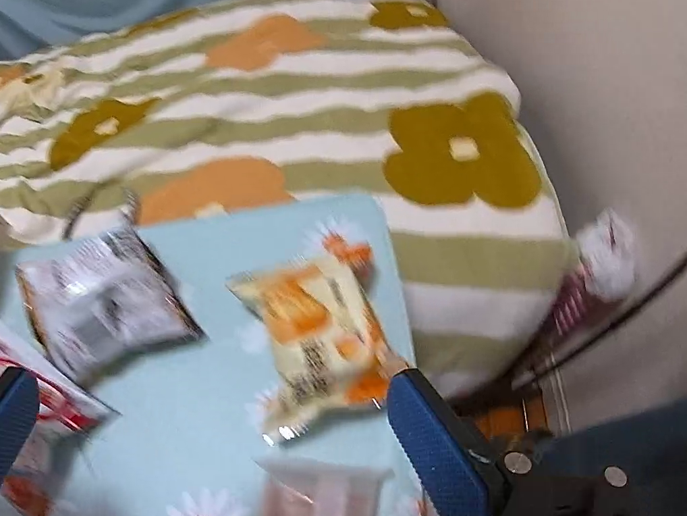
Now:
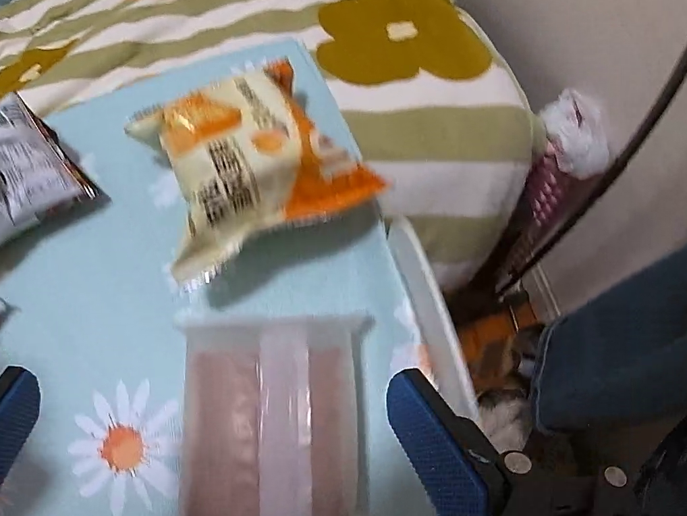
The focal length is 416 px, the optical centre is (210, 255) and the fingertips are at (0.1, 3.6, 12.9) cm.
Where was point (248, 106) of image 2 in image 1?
[335, 307]
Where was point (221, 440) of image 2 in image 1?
out of view
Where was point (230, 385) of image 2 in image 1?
[292, 508]
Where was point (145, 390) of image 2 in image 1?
[224, 496]
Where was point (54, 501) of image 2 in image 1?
out of view
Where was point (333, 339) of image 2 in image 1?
[364, 488]
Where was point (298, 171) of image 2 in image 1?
[365, 374]
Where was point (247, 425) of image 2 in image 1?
out of view
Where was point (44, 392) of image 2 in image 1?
[141, 485]
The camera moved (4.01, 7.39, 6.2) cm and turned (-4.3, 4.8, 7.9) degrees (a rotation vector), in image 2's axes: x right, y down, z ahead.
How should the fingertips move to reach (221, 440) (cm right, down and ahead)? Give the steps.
Same point in image 1: out of view, so can't triangulate
Depth ≈ 13.8 cm
Right of the camera ≈ 0.4 cm
Down from the camera ≈ 6.6 cm
Offset = (right, down, depth) - fingertips = (0.4, 6.6, 13.8) - (0.1, 3.6, 12.9) = (0.3, 3.0, 0.9) cm
Would the fingertips close on that exact spot? no
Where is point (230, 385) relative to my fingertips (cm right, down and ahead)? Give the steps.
Same point in image 1: (292, 508)
Lens distortion: too large to triangulate
Depth ≈ 14.6 cm
Right of the camera = (x - centre x) * depth / focal length = (230 - 210) * 14.6 / 416 = 0.7 cm
Down from the camera = (y - centre y) * depth / focal length = (385 - 255) * 14.6 / 416 = 4.6 cm
Offset = (right, down, depth) - fingertips = (0.7, 4.6, 14.6) - (0.1, 3.6, 12.9) = (0.6, 1.0, 1.7) cm
Would the fingertips close on that exact spot? maybe
